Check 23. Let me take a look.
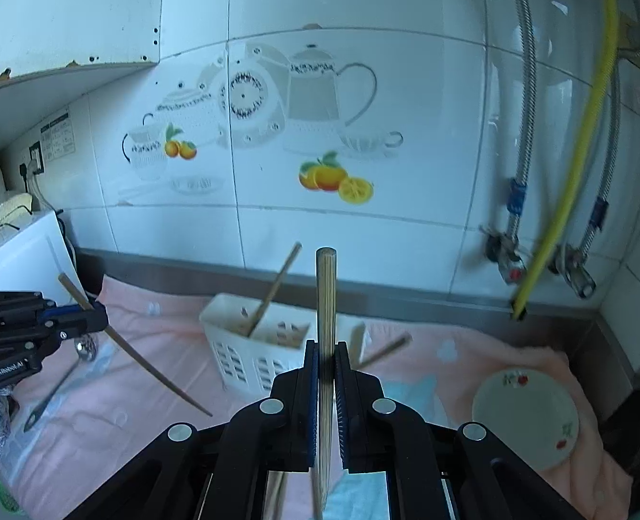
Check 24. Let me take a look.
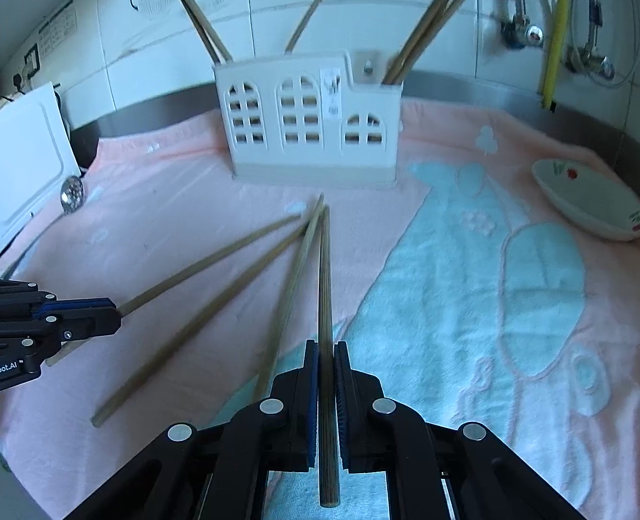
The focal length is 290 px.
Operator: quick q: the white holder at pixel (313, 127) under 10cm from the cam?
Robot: no
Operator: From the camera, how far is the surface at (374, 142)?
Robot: 27.1cm
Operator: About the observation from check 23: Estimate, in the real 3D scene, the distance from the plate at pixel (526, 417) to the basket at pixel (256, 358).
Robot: 39.9cm
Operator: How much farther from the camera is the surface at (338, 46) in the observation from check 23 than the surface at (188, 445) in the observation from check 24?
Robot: 22.9cm
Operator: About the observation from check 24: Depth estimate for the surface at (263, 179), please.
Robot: 32.3cm
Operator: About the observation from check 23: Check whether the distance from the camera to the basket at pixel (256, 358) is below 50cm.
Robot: yes
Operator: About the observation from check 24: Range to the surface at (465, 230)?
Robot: 23.6cm
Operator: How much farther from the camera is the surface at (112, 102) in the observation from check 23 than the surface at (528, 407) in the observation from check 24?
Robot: 25.2cm
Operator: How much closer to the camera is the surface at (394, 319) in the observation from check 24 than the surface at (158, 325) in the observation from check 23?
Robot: 32.0cm
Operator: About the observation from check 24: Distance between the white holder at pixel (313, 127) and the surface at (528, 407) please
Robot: 28.7cm
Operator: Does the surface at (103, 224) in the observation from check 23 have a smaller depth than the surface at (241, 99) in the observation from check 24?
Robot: no
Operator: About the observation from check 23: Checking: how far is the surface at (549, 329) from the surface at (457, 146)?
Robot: 33.7cm
